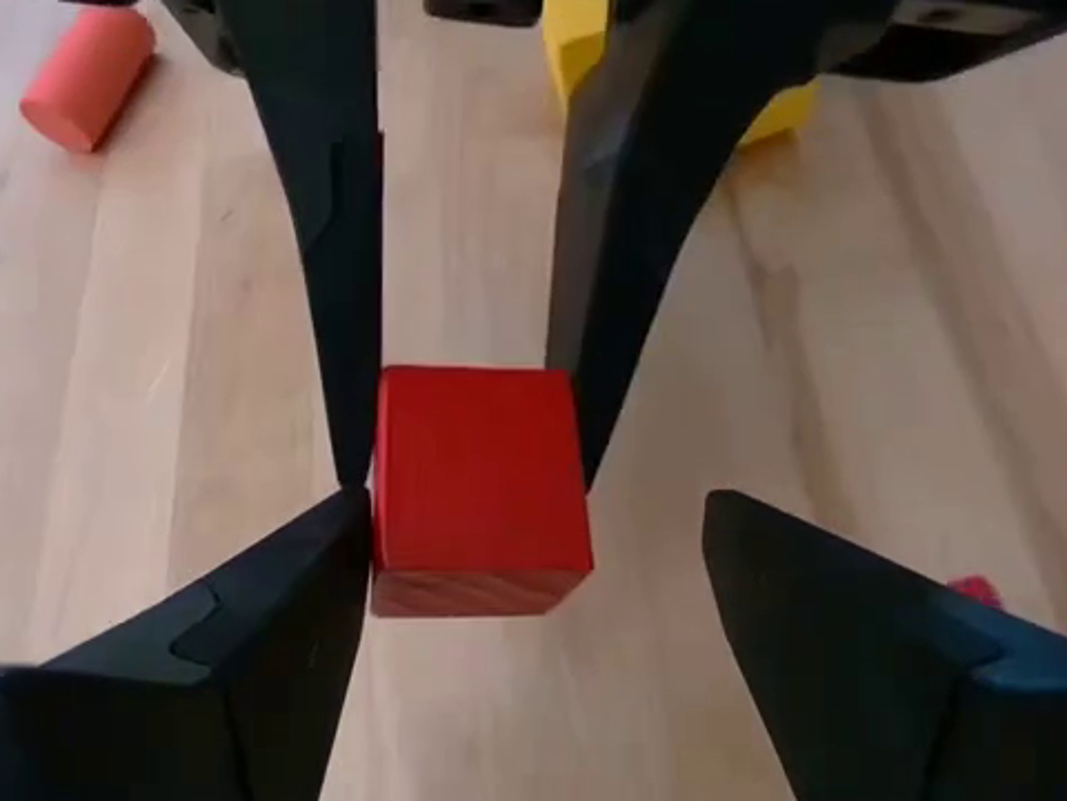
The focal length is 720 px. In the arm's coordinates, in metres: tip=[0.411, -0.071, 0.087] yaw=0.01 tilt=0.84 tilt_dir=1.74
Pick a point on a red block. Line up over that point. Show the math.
Red block: at (479, 479)
Going straight down, the gripper lands at: (538, 533)
Offset right in the picture ≈ -0.006 m
Offset up in the picture ≈ 0.003 m
Picture right, in the arm's axes = (cos(yaw), sin(yaw)) = (cos(0.01), sin(0.01)) = (1.000, 0.010)
Picture up, in the arm's axes = (-sin(yaw), cos(yaw)) = (-0.010, 1.000)
Move = offset right × picture right + offset up × picture up = -0.006 × (1.000, 0.010) + 0.003 × (-0.010, 1.000) = (-0.006, 0.003) m
Target = tip + move = (0.411, -0.071) + (-0.006, 0.003) = (0.405, -0.068) m
Length of the move = √((-0.006)² + 0.003²) = 0.007 m
Lined up before the move (within 0.02 m)? 0.007 < 0.02, so yes
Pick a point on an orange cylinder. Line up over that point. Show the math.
Orange cylinder: at (83, 81)
Going straight down, the gripper lands at: (538, 533)
Offset right in the picture ≈ -0.179 m
Offset up in the picture ≈ 0.215 m
Picture right, in the arm's axes = (cos(yaw), sin(yaw)) = (cos(0.01), sin(0.01)) = (1.000, 0.010)
Picture up, in the arm's axes = (-sin(yaw), cos(yaw)) = (-0.010, 1.000)
Move = offset right × picture right + offset up × picture up = -0.179 × (1.000, 0.010) + 0.215 × (-0.010, 1.000) = (-0.181, 0.213) m
Target = tip + move = (0.411, -0.071) + (-0.181, 0.213) = (0.230, 0.142) m
Length of the move = √((-0.181)² + 0.213²) = 0.280 m
Lined up before the move (within 0.02 m)? 0.280 ≥ 0.02, so no
